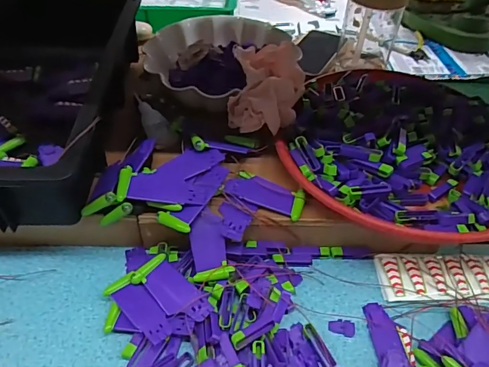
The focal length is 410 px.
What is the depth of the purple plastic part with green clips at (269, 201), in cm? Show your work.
Endpoints: (226, 181), (301, 212)
Real size ~ 9.1 cm
Size in the image = sqrt((301 - 226)**2 + (212 - 181)**2) = 81 px
Depth = focal length * real size / size in the image = 410 * 9.1 / 81 = 46.1 cm
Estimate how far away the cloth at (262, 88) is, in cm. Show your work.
Endpoints: (274, 44), (274, 135)
Real size ~ 11.6 cm
Size in the image = 135 - 44 = 91 px
Depth = focal length * real size / size in the image = 410 * 11.6 / 91 = 52.3 cm
